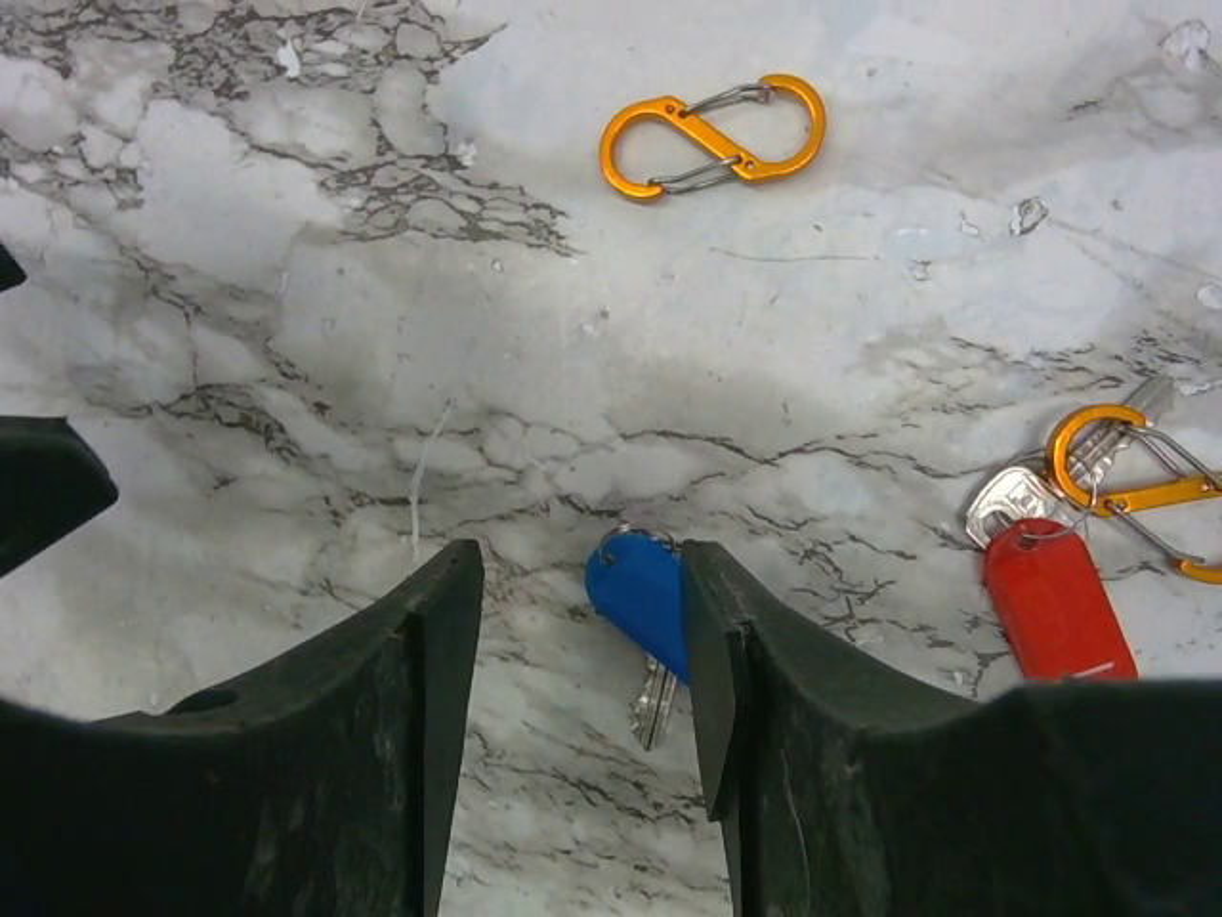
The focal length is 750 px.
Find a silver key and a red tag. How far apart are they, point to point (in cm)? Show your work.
Silver key: pixel (652, 707), depth ~ 18.6 cm
Red tag: pixel (1051, 597), depth ~ 16.3 cm
Difference in the image plane ~ 9.2 cm
Depth difference = 18.6 - 16.3 = 2.3 cm
Distance = sqrt(difference in the image plane**2 + depth difference**2) = sqrt(9.2**2 + 2.3**2) = 9.5 cm
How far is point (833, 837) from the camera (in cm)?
6.0
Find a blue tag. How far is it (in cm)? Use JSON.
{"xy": [634, 568], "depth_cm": 17.8}
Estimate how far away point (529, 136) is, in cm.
18.3
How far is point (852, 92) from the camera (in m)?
0.169
